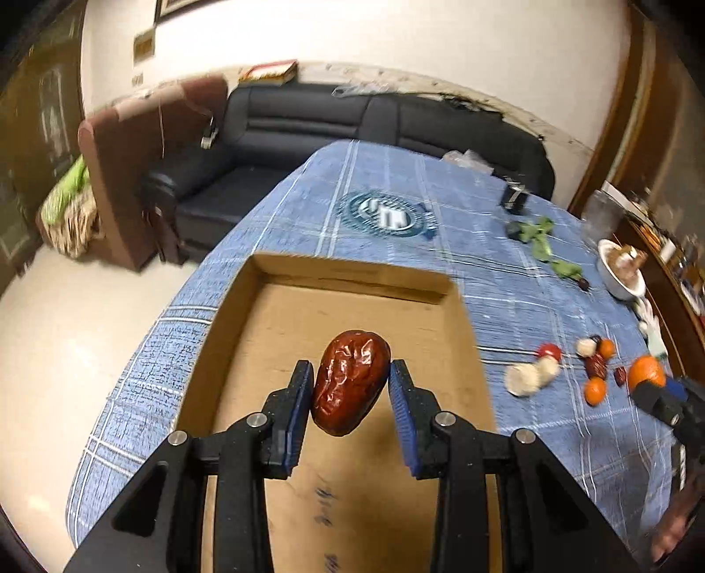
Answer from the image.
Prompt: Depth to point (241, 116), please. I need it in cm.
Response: 116.9

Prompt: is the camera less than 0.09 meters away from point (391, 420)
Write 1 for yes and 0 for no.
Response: 0

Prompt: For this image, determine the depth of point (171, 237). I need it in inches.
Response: 44.8

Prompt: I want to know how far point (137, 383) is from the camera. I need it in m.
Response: 0.171

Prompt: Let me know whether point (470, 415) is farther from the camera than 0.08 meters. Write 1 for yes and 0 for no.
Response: 1

